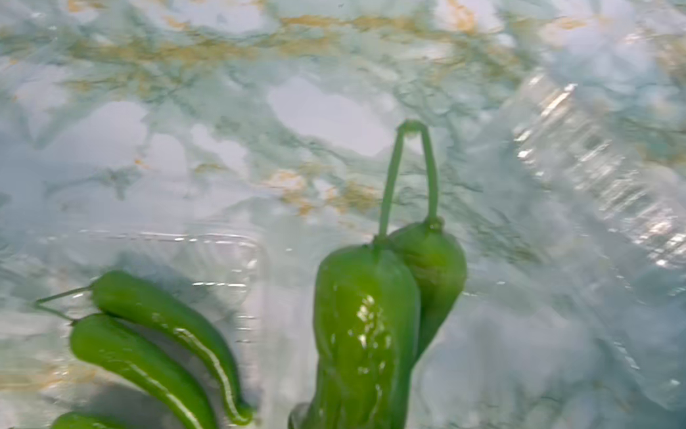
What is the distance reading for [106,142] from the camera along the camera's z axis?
26.8cm

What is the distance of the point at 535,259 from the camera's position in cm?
27.8

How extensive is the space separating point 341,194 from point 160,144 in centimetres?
11.5

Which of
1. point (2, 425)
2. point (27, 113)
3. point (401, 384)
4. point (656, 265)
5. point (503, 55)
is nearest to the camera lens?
point (401, 384)

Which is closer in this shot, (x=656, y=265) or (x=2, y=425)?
(x=2, y=425)

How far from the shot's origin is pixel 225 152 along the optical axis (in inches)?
10.84

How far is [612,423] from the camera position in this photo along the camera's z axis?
0.817 ft

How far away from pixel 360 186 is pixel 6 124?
0.706 feet

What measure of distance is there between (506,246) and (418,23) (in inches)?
6.47

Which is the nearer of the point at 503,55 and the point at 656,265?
the point at 656,265

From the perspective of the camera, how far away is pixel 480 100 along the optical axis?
0.313m

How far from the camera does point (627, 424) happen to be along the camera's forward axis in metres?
0.250

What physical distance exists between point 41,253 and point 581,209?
33.0 cm

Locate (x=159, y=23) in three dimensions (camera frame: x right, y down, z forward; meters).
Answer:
(-0.123, -0.119, 0.300)

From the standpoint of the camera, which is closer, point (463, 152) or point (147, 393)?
point (147, 393)

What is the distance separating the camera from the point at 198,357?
226 mm

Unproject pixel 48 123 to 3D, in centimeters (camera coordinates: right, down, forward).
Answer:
(-17.8, -5.1, 26.7)

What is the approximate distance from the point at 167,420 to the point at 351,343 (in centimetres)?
18.3

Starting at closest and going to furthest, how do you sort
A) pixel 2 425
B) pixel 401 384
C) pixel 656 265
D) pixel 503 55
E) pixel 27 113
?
pixel 401 384 < pixel 2 425 < pixel 27 113 < pixel 656 265 < pixel 503 55

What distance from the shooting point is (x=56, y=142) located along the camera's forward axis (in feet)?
0.865

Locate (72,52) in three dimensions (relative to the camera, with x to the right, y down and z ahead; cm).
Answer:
(-17.3, -9.6, 28.5)

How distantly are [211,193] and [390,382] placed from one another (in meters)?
0.207

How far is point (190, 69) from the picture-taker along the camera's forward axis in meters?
0.291
